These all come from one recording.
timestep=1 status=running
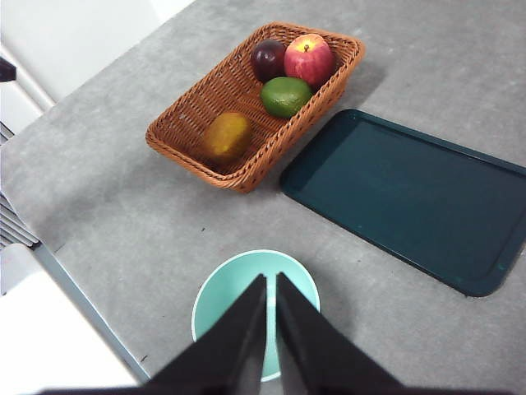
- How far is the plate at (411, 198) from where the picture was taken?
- 42.0 centimetres
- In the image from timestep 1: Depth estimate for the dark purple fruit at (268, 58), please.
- 53.6 centimetres
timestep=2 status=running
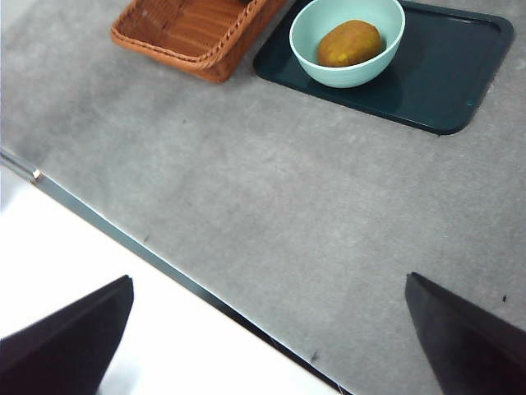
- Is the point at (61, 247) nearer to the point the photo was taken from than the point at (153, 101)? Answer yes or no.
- yes
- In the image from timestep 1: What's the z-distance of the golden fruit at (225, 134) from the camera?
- 48.4 centimetres
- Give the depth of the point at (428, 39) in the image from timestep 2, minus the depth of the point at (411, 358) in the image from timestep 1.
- 9.6 centimetres
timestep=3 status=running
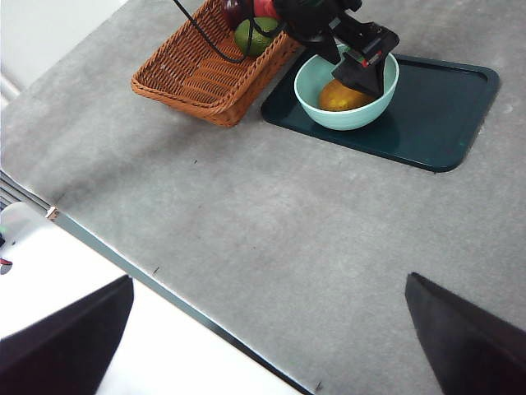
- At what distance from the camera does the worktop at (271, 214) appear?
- 42.8 centimetres
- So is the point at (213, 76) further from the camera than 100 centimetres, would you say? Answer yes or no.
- no
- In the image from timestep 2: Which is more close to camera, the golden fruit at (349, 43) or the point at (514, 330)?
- the point at (514, 330)
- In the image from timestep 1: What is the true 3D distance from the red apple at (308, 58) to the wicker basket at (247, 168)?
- 18.2 centimetres
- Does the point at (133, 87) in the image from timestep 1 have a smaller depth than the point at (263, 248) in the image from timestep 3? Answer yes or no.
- no
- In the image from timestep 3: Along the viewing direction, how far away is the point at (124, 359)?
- 38.0 centimetres
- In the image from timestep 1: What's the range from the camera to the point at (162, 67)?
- 72.3 centimetres
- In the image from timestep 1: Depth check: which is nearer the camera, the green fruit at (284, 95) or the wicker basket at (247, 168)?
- the wicker basket
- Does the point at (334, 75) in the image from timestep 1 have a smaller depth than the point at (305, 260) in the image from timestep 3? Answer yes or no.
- no
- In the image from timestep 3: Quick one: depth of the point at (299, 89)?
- 44.3 centimetres
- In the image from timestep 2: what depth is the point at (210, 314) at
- 35.9 centimetres
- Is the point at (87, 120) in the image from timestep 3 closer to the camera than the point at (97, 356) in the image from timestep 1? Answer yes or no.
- no
